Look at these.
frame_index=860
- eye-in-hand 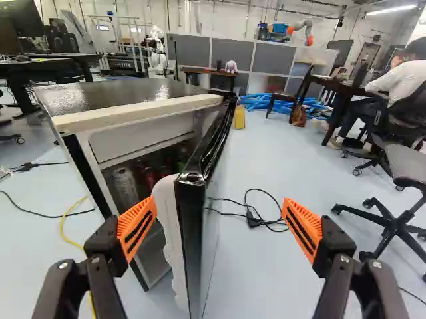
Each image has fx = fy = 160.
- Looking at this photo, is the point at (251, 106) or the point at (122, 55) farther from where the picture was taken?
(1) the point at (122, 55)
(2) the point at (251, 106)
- (1) the point at (122, 55)
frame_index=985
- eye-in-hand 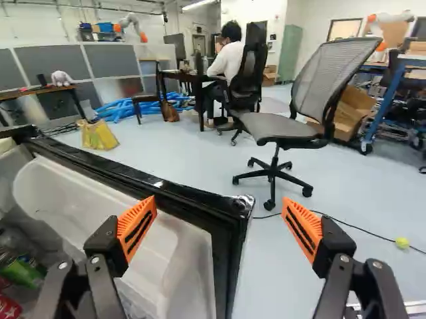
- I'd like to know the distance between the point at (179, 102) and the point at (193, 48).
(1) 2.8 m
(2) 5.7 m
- (2) 5.7 m
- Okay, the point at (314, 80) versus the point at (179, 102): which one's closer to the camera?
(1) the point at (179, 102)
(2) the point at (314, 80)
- (2) the point at (314, 80)
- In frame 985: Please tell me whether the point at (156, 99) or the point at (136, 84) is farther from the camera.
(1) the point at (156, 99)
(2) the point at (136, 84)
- (2) the point at (136, 84)
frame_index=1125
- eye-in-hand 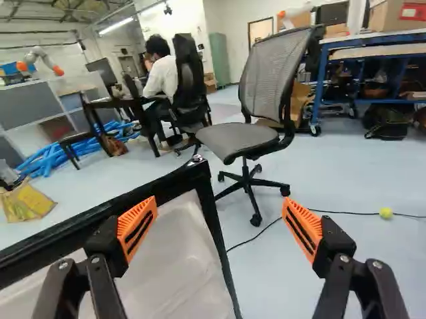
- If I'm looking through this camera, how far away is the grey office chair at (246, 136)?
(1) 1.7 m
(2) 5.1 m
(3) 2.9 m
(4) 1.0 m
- (4) 1.0 m
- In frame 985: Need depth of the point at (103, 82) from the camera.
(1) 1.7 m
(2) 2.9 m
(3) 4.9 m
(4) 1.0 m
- (2) 2.9 m
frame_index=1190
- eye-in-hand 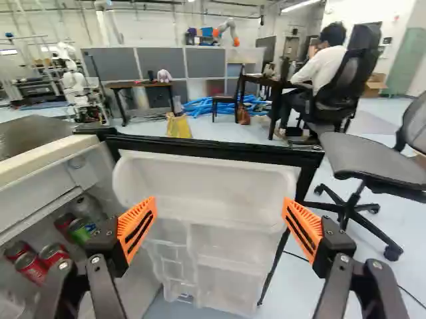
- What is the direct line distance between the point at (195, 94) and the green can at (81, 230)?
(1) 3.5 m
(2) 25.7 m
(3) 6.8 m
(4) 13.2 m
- (1) 3.5 m
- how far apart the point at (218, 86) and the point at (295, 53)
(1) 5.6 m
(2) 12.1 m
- (1) 5.6 m
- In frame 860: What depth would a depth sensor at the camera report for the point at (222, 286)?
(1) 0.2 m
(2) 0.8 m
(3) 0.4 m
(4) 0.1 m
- (2) 0.8 m
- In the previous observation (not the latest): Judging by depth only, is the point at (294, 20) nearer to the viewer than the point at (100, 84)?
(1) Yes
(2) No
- (2) No
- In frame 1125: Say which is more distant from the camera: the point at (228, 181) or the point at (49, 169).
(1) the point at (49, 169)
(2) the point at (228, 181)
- (1) the point at (49, 169)
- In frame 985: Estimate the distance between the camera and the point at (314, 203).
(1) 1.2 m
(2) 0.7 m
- (1) 1.2 m
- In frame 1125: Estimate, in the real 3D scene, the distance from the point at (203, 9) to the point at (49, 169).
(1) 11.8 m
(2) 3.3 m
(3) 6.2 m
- (3) 6.2 m
